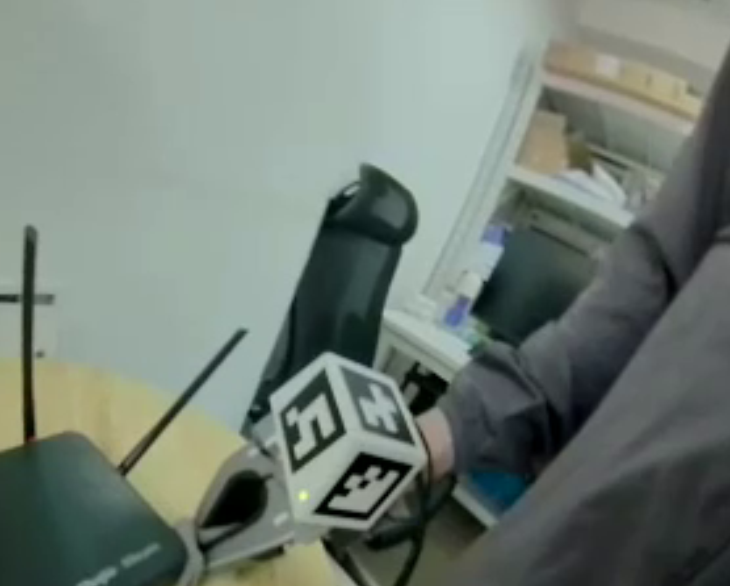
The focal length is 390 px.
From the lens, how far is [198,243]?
24.72 inches

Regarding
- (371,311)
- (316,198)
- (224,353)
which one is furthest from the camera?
(371,311)

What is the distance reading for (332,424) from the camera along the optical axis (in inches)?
8.68

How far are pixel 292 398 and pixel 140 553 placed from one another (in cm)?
15.7

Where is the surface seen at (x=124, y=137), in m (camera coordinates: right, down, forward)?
(-0.292, -0.229, 0.481)

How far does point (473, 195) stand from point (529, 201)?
13.45 inches

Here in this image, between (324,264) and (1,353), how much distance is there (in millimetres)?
742

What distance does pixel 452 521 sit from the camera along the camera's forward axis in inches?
74.86

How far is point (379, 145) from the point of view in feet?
3.284

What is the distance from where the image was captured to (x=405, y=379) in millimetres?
1646

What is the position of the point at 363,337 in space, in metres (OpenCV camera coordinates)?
(-0.002, 0.132, 1.249)

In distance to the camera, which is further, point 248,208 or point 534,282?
point 534,282

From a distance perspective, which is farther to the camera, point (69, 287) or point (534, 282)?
point (534, 282)

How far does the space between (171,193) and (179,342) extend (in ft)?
0.865

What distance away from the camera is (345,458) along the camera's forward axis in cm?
20.5

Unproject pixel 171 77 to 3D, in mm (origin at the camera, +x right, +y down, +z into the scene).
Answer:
(-230, -312, 510)

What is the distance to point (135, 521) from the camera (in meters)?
0.222

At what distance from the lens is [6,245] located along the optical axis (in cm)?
38.1

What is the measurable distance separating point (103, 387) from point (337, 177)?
2.013ft

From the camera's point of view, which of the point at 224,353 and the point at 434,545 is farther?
the point at 434,545

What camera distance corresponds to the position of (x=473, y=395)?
312 millimetres

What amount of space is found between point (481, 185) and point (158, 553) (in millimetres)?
1660

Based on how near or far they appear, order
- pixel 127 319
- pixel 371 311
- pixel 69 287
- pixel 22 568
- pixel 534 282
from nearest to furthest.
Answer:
pixel 22 568 → pixel 69 287 → pixel 127 319 → pixel 371 311 → pixel 534 282
